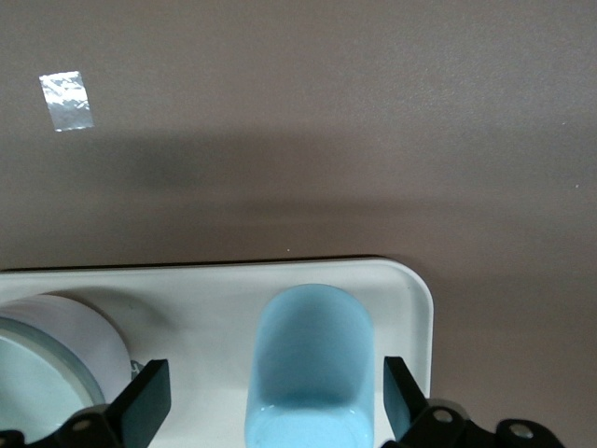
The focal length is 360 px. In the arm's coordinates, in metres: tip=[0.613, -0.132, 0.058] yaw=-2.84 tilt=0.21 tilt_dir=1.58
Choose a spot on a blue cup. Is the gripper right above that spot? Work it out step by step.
Blue cup: pixel (313, 371)
Spot straight below the gripper: (278, 364)
Gap right in the image ≈ 0.017 m
Gap up in the image ≈ 0.003 m
Image right, in the arm's axes = (cos(yaw), sin(yaw)) = (cos(-2.84), sin(-2.84)) = (-0.955, -0.297)
Image up, in the arm's axes = (-sin(yaw), cos(yaw)) = (0.297, -0.955)
Move = gap right * image right + gap up * image up = 0.017 * (-0.955, -0.297) + 0.003 * (0.297, -0.955) = (-0.015, -0.008) m
Target = tip + move = (0.613, -0.132) + (-0.015, -0.008) = (0.598, -0.140) m
Length of the move = sqrt((-0.015)^2 + (-0.008)^2) = 0.017 m
Lined up (within 0.02 m)? 0.017 < 0.02, so yes
